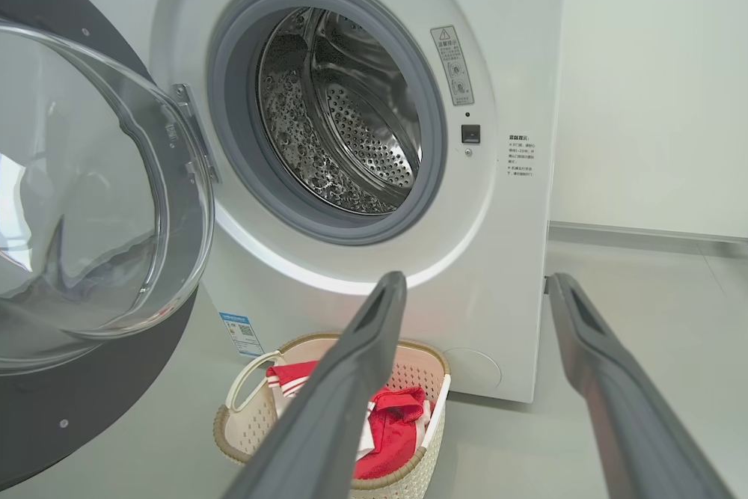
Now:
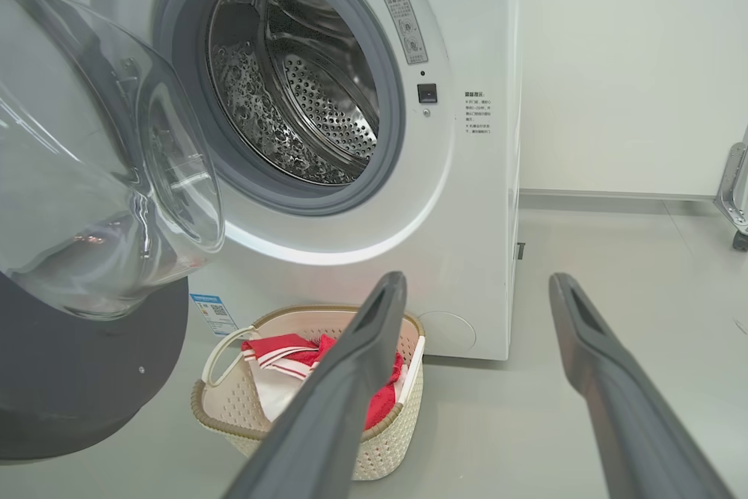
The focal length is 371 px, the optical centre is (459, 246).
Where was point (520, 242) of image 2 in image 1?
[547, 276]
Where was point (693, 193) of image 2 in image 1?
[728, 234]
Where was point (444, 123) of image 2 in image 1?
[486, 163]
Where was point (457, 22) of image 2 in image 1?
[507, 68]
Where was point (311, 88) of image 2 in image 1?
[351, 116]
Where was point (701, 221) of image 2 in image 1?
[737, 263]
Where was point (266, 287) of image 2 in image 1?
[294, 312]
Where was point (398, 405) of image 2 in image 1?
[421, 449]
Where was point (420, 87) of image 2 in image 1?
[464, 127]
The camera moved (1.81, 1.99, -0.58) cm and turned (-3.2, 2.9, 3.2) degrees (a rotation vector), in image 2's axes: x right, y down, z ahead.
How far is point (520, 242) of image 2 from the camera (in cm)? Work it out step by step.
In image 1: (547, 276)
Lens distortion: small
With the camera's turn undone = (547, 276) rotated by (3.2, -2.9, -3.2) degrees = (528, 251)
Disparity in y = 251 - 242 = 9 px, too small to triangulate
Depth: about 88.2 cm
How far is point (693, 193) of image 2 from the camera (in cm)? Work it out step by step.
In image 1: (728, 234)
Lens distortion: small
With the camera's turn undone = (728, 234) rotated by (3.2, -2.9, -3.2) degrees = (700, 200)
Disparity in x = 700 - 693 = 7 px, too small to triangulate
Depth: about 91.4 cm
